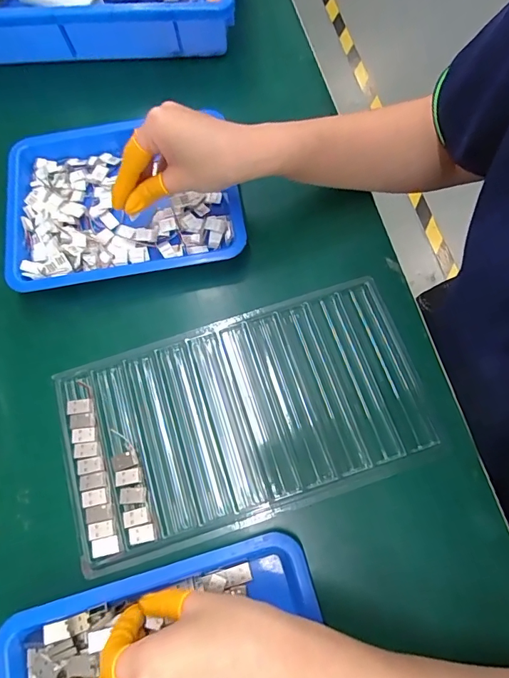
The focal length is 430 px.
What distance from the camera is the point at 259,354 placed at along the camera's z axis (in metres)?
0.37

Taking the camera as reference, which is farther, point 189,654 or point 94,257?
point 94,257

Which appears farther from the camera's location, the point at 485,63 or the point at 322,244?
the point at 322,244

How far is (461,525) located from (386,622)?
0.09 meters

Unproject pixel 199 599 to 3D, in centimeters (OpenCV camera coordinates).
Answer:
(-3.4, 16.4, 26.4)

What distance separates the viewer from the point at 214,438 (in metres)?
0.35

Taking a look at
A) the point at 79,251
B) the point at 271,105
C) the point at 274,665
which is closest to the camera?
the point at 274,665

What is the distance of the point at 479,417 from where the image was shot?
0.985 feet

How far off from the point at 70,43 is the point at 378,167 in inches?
14.47

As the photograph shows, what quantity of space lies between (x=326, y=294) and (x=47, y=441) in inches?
11.44

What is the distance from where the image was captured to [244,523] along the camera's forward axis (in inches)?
12.77

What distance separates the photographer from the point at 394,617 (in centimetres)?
30.0

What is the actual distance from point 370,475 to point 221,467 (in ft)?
0.39

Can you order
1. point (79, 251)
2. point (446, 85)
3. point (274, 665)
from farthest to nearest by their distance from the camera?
point (79, 251) → point (446, 85) → point (274, 665)

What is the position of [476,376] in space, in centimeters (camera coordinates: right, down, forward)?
(15.3, 2.7, 28.9)

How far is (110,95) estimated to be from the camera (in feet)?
1.77

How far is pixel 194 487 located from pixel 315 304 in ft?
0.60

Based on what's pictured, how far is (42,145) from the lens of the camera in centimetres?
43.6

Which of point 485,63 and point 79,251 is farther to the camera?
point 79,251

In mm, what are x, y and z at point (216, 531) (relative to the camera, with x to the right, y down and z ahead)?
(-29, 148, 323)

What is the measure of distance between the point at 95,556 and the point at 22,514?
0.239 ft

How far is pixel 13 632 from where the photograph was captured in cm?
28.4

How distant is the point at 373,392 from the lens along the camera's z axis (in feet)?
1.18
